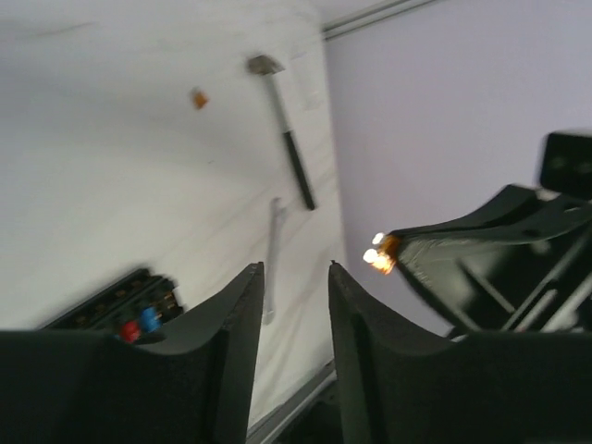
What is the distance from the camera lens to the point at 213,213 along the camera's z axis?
37.9 cm

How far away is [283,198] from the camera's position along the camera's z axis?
0.53 m

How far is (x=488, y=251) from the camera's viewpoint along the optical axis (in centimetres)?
19.8

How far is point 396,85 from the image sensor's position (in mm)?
783

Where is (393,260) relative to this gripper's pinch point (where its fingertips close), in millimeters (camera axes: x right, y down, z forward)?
(56, 1, 34)

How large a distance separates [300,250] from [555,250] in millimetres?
379

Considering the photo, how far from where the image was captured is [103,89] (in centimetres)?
27.7

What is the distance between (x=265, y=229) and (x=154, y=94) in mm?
211

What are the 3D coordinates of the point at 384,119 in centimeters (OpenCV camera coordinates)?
(19.2, -22.7, 78.9)

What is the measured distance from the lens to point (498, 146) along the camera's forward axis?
703mm

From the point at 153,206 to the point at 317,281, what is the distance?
1.152 feet

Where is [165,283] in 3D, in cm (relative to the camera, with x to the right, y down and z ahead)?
(-10.0, 4.6, 27.6)

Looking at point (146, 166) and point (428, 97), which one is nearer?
point (146, 166)

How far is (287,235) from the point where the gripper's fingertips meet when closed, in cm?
37.1

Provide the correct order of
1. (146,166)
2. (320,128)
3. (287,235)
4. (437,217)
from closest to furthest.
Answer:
(146,166)
(287,235)
(320,128)
(437,217)

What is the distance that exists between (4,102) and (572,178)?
1.191 feet

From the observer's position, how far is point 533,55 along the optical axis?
68.0 cm

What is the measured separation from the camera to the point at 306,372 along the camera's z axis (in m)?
0.53

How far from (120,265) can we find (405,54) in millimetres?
742

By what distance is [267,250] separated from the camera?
1.539 ft

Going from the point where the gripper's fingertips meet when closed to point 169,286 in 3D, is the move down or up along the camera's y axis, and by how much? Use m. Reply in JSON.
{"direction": "down", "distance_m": 0.031}

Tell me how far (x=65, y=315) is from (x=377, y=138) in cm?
69.4

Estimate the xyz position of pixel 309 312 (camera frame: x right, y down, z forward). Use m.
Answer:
(0.020, 0.137, 0.559)

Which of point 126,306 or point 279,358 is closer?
point 126,306

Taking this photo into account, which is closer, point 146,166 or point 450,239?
point 450,239

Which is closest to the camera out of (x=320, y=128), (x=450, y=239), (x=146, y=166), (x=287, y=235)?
(x=450, y=239)

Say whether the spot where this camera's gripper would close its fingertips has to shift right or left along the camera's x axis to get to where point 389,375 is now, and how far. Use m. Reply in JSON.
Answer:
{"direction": "right", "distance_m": 0.019}
